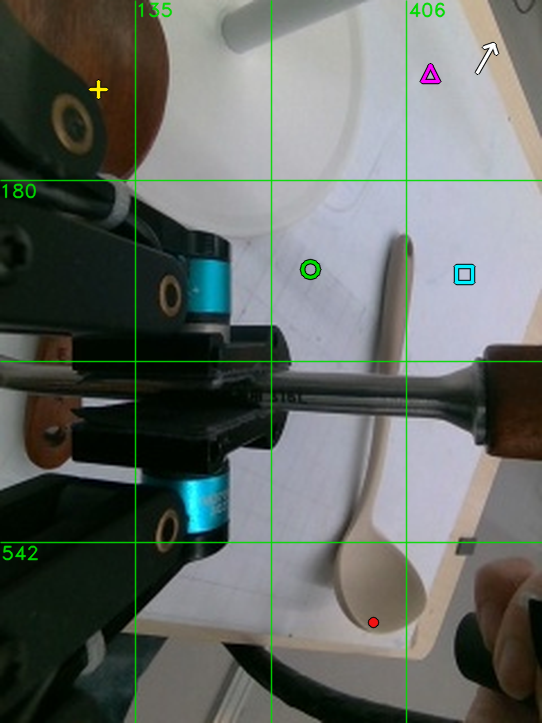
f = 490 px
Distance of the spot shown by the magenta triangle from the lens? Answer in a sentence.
The depth of the spot shown by the magenta triangle is 37.2cm.
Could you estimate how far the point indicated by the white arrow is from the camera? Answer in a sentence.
In camera coordinates, the point indicated by the white arrow has a depth of 42.4cm.
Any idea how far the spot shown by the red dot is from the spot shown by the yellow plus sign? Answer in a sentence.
The straight-line distance between the spot shown by the red dot and the spot shown by the yellow plus sign is 37.4cm.
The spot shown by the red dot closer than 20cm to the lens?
No
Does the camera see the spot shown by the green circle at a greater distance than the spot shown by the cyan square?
No
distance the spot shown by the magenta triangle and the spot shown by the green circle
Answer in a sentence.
The vector from the spot shown by the magenta triangle to the spot shown by the green circle has a length of 19.9cm.
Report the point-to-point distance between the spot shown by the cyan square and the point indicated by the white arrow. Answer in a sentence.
The spot shown by the cyan square and the point indicated by the white arrow sit about 20.8cm from each other.
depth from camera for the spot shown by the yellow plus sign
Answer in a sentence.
Relative to the camera, the spot shown by the yellow plus sign sits at a depth of 19.8cm.
